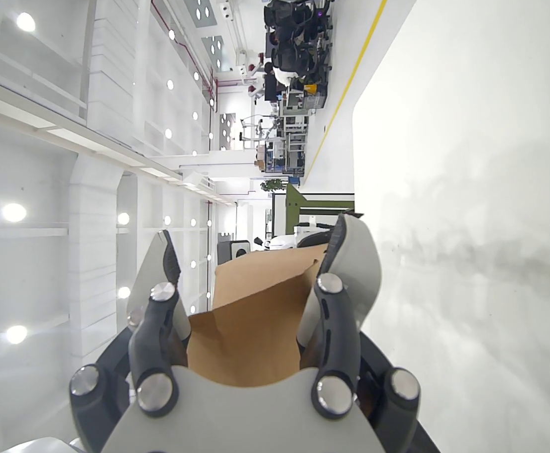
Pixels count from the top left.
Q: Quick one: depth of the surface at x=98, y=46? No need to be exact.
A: About 319 cm
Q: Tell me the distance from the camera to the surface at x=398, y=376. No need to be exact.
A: About 7 cm
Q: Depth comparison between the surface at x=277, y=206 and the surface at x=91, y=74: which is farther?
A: The surface at x=91, y=74
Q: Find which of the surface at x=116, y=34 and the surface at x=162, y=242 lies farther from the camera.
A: The surface at x=116, y=34
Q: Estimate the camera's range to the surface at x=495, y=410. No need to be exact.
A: About 20 cm
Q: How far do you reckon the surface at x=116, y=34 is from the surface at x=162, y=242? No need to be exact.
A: About 510 cm
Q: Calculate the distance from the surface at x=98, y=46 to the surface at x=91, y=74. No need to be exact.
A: About 43 cm
